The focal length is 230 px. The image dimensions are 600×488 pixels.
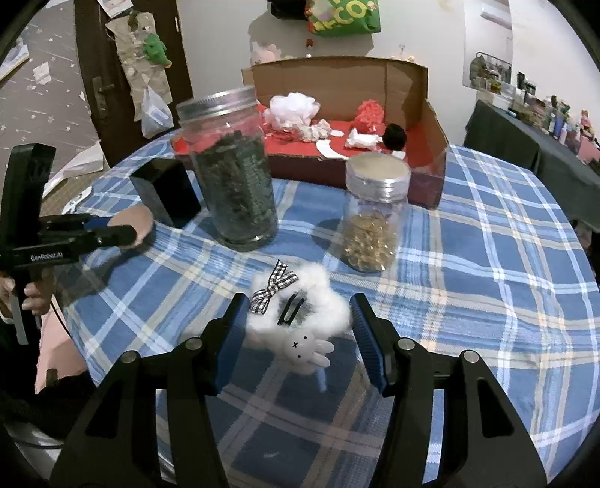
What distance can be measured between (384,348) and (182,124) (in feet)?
0.54

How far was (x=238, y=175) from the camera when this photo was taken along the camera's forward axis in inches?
5.83

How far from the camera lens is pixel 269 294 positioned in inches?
4.71

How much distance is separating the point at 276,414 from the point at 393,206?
0.14m

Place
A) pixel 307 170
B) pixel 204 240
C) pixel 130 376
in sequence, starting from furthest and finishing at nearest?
pixel 307 170 → pixel 204 240 → pixel 130 376

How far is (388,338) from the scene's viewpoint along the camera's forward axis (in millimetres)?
79

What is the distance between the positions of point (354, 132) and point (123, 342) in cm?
36.0

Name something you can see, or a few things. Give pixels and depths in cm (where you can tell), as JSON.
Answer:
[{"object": "white fluffy scrunchie", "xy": [318, 300], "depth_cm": 11.5}, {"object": "dark tin", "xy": [164, 191], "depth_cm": 19.6}, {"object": "open cardboard box", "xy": [431, 124]}, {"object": "table", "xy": [506, 263]}]

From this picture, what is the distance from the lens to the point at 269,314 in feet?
0.37

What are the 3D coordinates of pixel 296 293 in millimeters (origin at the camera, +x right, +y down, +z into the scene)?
(-1, 28, 121)

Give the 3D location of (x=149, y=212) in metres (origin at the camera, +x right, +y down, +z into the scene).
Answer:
(-0.155, -0.028, 0.204)

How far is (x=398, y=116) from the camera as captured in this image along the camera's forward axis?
14.38 inches

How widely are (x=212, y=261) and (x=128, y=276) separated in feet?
0.32

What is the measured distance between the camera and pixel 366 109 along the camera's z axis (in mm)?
332

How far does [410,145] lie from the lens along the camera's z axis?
317 millimetres

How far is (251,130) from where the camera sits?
137 millimetres

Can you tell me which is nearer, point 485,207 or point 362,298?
point 362,298

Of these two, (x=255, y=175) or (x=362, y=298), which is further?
(x=255, y=175)
